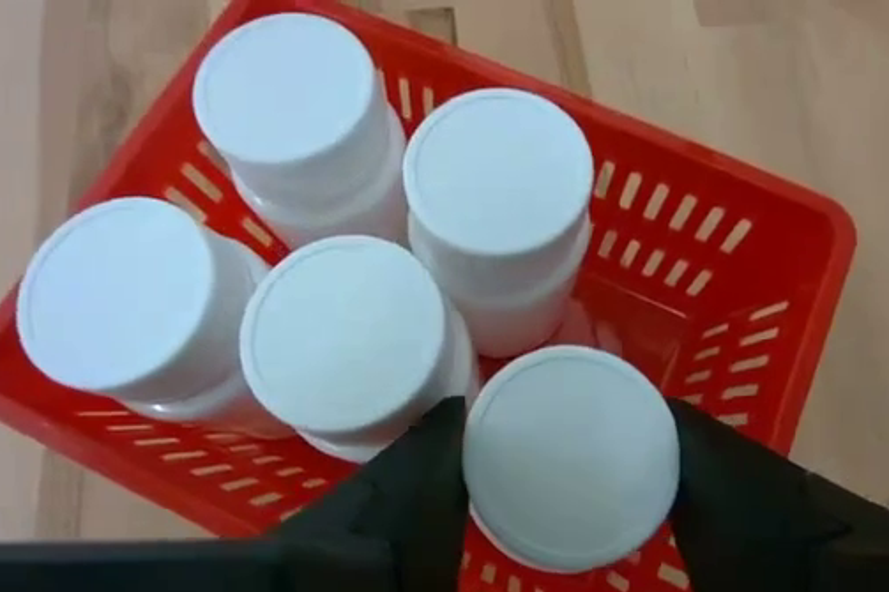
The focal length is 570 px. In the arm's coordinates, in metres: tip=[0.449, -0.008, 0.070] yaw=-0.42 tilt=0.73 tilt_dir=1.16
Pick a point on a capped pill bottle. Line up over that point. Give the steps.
Capped pill bottle: pixel (571, 455)
Where the gripper would land: (565, 423)
Gap right in the image: about -0.001 m
Gap up in the image: about -0.009 m
Image right, in the arm's axes = (cos(yaw), sin(yaw)) = (cos(-0.42), sin(-0.42)) = (0.913, -0.408)
Image up, in the arm's axes = (-sin(yaw), cos(yaw)) = (0.408, 0.913)
Move = gap right * image right + gap up * image up = -0.001 * (0.913, -0.408) + (-0.009) * (0.408, 0.913) = (-0.005, -0.008) m
New position = tip + move = (0.449, -0.008) + (-0.005, -0.008) = (0.444, -0.016) m
Length of the move = sqrt((-0.005)^2 + (-0.008)^2) = 0.009 m
Lined up before the move (within 0.02 m)? 0.009 < 0.02, so yes
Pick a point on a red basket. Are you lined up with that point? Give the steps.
Red basket: pixel (787, 265)
Where the gripper would land: (565, 423)
Gap right in the image: about 0.052 m
Gap up in the image: about 0.038 m
Image right, in the arm's axes = (cos(yaw), sin(yaw)) = (cos(-0.42), sin(-0.42)) = (0.913, -0.408)
Image up, in the arm's axes = (-sin(yaw), cos(yaw)) = (0.408, 0.913)
Move = gap right * image right + gap up * image up = 0.052 * (0.913, -0.408) + 0.038 * (0.408, 0.913) = (0.063, 0.013) m
New position = tip + move = (0.449, -0.008) + (0.063, 0.013) = (0.512, 0.005) m
Length of the move = sqrt(0.063^2 + 0.013^2) = 0.064 m
Lined up (within 0.02 m)? 0.064 >= 0.02, so no
